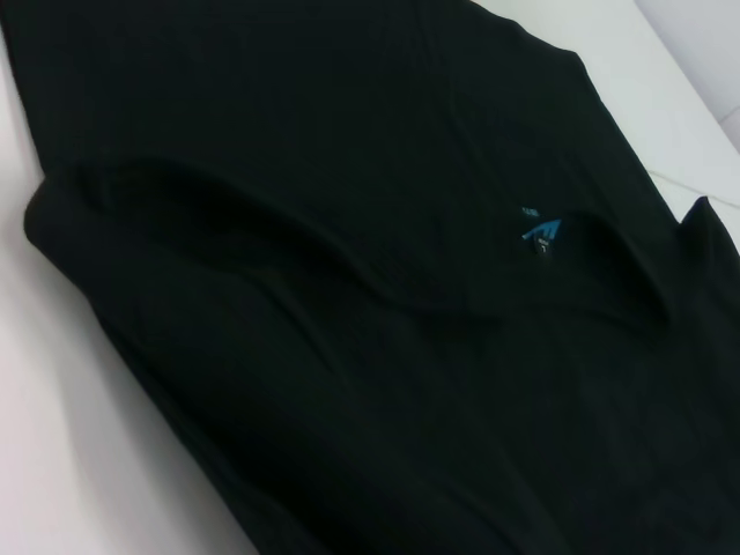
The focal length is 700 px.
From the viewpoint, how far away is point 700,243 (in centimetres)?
52.7

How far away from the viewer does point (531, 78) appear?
53.3cm

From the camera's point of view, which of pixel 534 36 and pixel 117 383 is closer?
pixel 117 383

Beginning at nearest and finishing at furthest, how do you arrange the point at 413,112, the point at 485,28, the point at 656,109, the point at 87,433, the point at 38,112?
the point at 87,433 < the point at 38,112 < the point at 413,112 < the point at 485,28 < the point at 656,109

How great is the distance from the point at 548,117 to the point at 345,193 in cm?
25.4

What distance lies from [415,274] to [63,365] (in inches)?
6.25

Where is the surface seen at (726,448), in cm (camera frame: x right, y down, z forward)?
(20.1, 9.2, 39.3)

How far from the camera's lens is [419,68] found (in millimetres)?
428

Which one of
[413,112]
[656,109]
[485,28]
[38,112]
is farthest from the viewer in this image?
[656,109]

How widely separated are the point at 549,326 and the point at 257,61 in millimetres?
191

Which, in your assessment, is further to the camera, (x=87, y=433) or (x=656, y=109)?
(x=656, y=109)

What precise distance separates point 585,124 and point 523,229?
195 mm

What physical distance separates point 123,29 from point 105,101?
0.144ft

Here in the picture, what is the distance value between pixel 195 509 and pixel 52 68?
160mm

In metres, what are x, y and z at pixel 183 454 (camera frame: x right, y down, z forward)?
(-0.051, 0.049, 0.201)

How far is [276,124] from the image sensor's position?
31.3 cm

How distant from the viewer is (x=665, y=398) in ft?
1.270

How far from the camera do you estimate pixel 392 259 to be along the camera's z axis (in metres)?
0.305

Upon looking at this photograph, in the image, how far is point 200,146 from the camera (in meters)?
0.273

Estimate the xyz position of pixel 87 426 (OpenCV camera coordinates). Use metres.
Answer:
(-0.072, 0.038, 0.186)

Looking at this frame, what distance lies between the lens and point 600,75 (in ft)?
2.188

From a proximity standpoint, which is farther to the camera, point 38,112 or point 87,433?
point 38,112

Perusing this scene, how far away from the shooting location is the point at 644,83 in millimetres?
754
